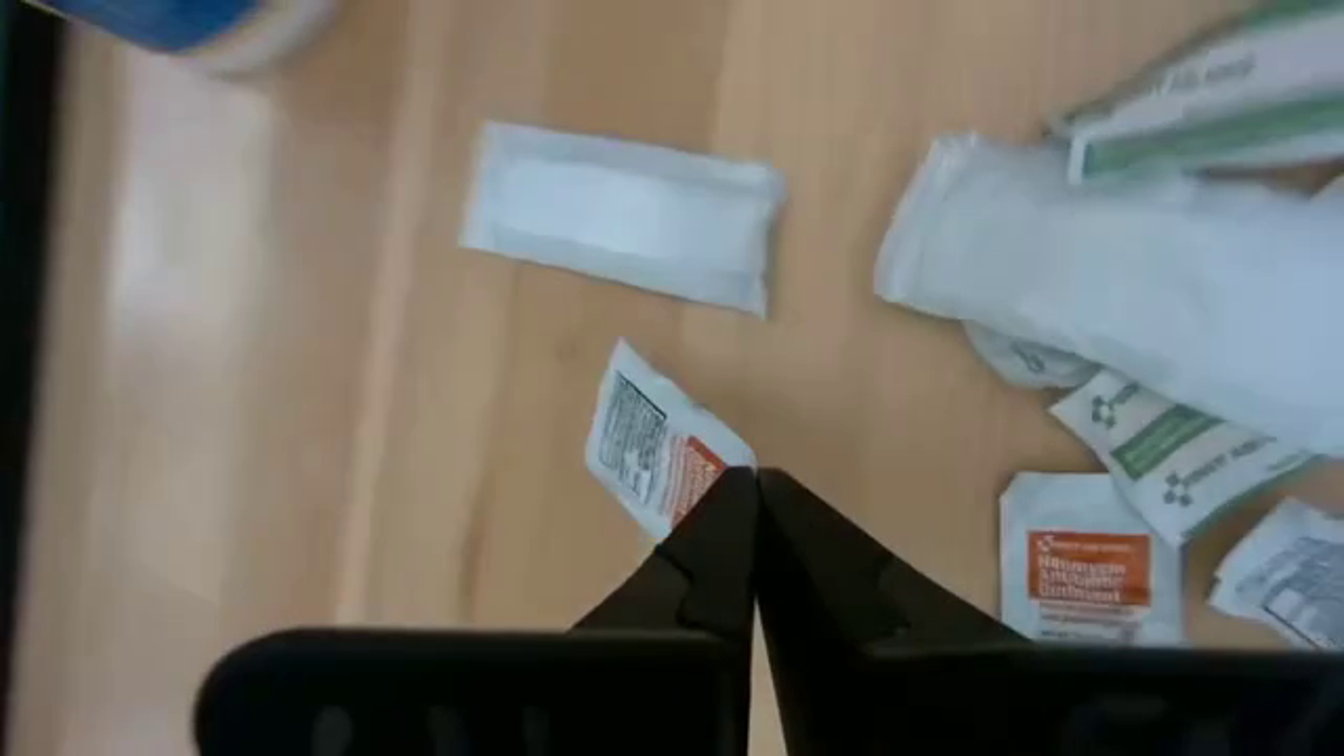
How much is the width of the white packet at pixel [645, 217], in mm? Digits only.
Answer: 33
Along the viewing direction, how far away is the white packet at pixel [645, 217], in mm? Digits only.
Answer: 167
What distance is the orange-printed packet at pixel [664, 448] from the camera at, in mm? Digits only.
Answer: 166
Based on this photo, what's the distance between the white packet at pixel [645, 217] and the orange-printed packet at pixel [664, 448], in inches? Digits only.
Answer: 2.2
